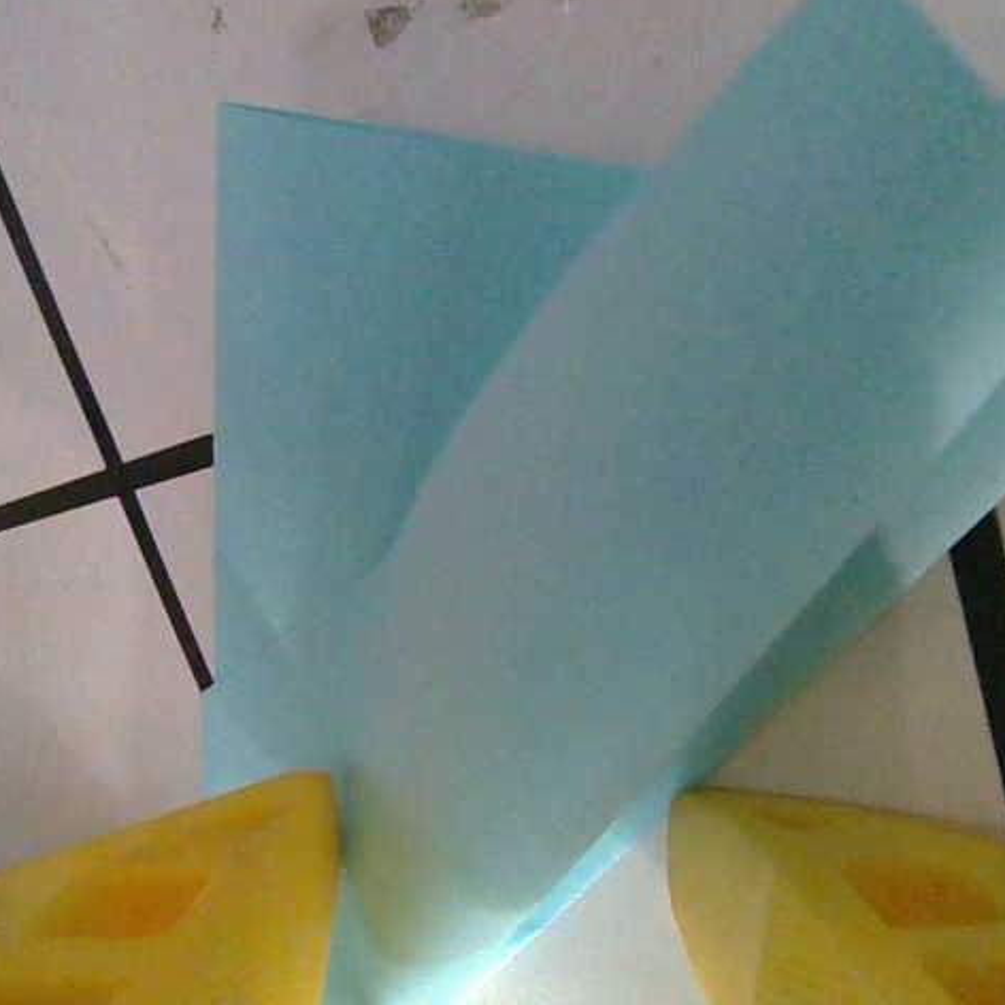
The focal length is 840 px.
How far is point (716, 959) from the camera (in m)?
0.084
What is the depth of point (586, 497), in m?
0.074
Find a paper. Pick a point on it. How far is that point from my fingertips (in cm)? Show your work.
Where the fingertips would meet: pixel (518, 813), depth ≈ 9.3 cm
Paper: pixel (588, 446), depth ≈ 7.2 cm
Forward = object depth − fingertip depth = 7.2 − 9.3 = -2.1 cm
Right of the fingertips ≈ 0.6 cm
Down from the fingertips ≈ -3.9 cm
Total distance = √(forward² + right² + down²) = √((-2.1)² + 0.6² + (-3.9)²) = 4.5 cm
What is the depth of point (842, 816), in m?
0.075
